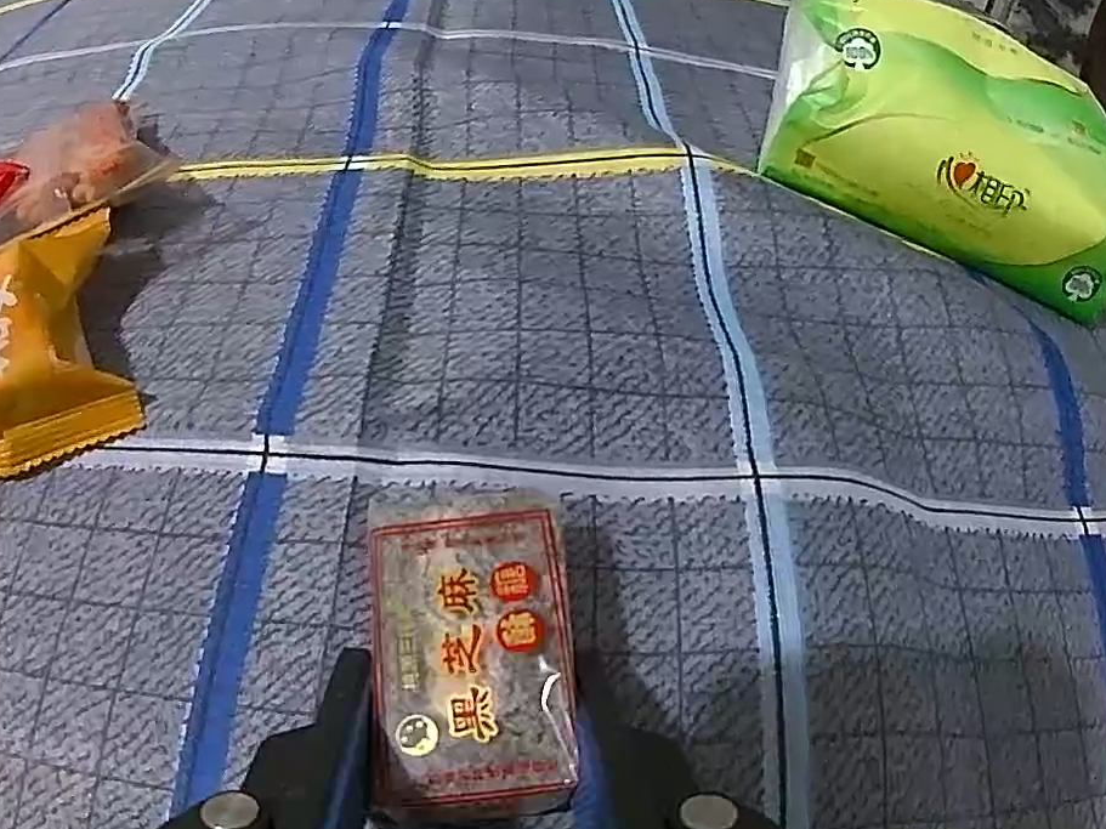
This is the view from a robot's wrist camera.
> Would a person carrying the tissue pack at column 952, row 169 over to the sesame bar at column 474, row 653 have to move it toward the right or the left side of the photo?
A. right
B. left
B
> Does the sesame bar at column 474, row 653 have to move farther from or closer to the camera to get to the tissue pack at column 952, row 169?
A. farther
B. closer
A
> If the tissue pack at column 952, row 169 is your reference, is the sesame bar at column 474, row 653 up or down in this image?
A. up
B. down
B
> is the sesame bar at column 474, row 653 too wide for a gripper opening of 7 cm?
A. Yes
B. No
B
